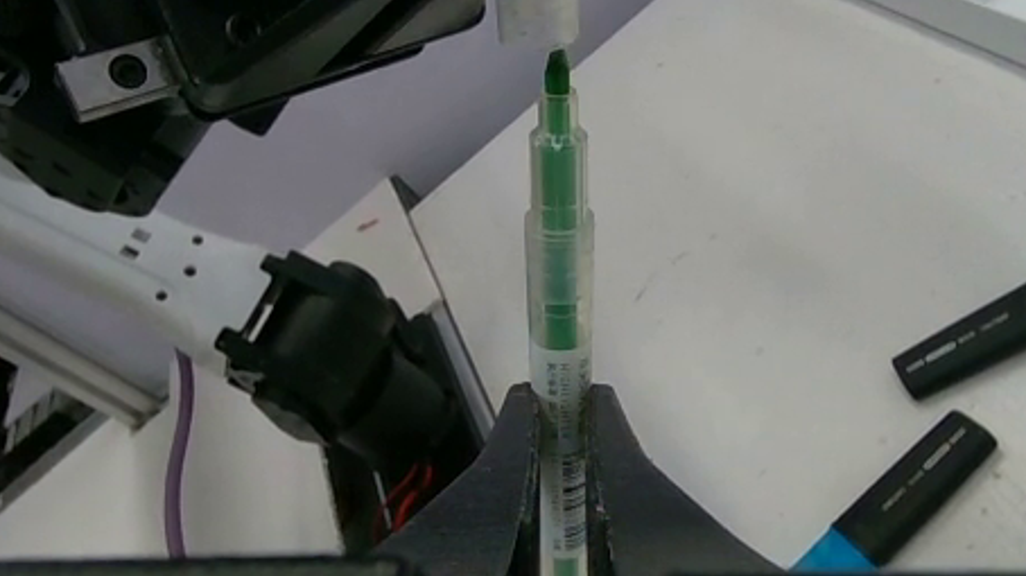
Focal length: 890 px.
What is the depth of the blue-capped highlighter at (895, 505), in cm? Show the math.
True span ~ 2.3 cm
Opposite edges: (875, 485), (918, 528)
Span in the image = sqrt((918 - 875)**2 + (528 - 485)**2) = 61 px
Depth = focal length * true span / span in the image = 890 * 2.3 / 61 = 33.6 cm
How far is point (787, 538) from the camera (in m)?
0.394
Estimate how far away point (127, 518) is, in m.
0.708
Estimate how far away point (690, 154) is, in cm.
58.5
